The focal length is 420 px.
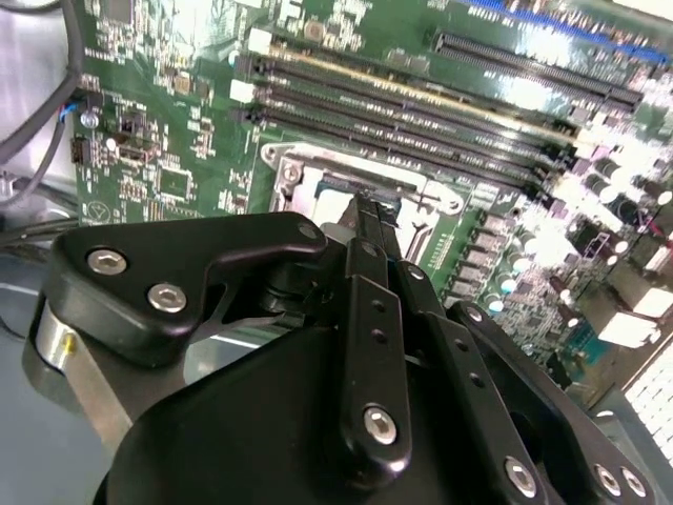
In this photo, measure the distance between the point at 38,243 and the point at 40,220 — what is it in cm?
2.1

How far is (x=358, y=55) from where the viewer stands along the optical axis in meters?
0.177

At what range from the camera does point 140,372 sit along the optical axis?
69 mm

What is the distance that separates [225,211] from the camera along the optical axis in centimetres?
21.9

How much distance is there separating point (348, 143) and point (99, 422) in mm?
155

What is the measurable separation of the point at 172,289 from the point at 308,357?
0.028 meters

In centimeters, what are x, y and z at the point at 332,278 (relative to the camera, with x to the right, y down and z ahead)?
(-0.1, 0.7, 10.8)

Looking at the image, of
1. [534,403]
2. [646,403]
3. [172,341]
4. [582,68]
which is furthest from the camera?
[646,403]

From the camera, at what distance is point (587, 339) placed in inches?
9.49

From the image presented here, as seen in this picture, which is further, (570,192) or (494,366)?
(570,192)

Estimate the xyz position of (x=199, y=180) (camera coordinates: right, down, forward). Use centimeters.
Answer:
(-6.9, -3.5, 21.1)

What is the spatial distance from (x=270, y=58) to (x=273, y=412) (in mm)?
152

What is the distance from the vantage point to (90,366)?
0.223 ft

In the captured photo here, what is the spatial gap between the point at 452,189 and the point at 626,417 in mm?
149

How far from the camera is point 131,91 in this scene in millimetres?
191

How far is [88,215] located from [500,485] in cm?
23.5

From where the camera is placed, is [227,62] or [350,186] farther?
[350,186]

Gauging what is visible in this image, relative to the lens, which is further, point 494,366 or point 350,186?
point 350,186

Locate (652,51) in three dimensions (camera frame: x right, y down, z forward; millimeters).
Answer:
(129, -81, 168)

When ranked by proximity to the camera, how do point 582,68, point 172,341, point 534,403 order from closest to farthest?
point 172,341
point 534,403
point 582,68

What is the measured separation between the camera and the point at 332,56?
17.7cm

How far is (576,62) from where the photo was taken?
0.568ft

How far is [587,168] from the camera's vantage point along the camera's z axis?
0.588 ft
